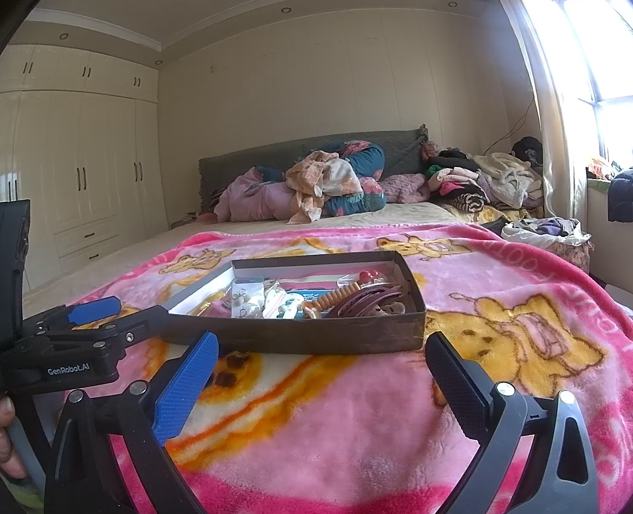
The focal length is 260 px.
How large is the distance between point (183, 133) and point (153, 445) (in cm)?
316.4

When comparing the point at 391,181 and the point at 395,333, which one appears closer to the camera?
the point at 395,333

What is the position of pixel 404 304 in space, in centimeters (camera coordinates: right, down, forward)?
(9.2, 5.0, 25.6)

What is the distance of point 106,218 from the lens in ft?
6.149

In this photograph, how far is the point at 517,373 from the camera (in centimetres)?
14.9

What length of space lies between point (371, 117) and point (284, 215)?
1439 mm

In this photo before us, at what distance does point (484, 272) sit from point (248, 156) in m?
2.299

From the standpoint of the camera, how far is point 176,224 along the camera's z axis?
2.604 meters

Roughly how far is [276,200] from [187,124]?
6.547ft

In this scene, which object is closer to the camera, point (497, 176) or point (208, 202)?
point (497, 176)

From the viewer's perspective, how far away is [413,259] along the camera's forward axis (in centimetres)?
47.0

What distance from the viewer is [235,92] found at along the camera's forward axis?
7.260ft

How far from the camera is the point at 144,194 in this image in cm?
237.5

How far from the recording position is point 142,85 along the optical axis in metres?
2.012

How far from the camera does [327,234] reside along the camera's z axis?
782 millimetres

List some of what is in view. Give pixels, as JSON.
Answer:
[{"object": "wardrobes", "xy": [93, 172]}, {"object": "red bead", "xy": [365, 276]}]

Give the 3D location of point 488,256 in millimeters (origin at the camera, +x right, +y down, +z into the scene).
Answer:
(338, -3, 425)
